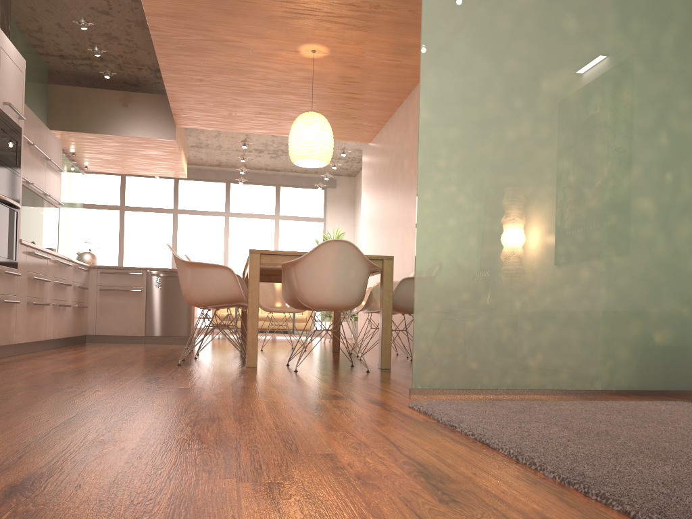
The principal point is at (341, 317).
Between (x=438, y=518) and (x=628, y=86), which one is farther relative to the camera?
(x=628, y=86)

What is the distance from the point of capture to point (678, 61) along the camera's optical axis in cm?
307

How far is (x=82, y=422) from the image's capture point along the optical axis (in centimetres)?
185

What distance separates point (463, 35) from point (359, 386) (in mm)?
1790

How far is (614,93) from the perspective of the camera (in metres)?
3.00

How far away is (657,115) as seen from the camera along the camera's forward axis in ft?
10.00

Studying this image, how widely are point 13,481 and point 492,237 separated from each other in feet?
7.53

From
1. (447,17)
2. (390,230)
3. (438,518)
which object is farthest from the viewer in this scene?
(390,230)

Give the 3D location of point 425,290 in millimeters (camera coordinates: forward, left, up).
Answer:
(2816, -395, 125)

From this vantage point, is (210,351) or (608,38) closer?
(608,38)

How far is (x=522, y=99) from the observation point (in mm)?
2907

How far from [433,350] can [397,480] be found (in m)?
1.59

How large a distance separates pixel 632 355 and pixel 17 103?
4.51 metres

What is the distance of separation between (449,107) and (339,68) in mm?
3342

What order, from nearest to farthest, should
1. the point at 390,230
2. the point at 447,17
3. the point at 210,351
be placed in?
the point at 447,17 < the point at 210,351 < the point at 390,230

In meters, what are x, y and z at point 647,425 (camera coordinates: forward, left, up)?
(1.97, -1.01, -0.36)

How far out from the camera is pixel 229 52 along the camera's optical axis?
5520 mm

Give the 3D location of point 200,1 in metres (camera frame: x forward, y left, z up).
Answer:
(4.65, 1.10, 2.46)

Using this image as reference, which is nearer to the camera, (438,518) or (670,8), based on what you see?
(438,518)

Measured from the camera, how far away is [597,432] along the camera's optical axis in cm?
182

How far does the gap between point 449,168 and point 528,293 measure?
0.72 m

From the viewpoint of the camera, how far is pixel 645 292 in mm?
3032

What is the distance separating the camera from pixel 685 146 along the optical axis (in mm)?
3077
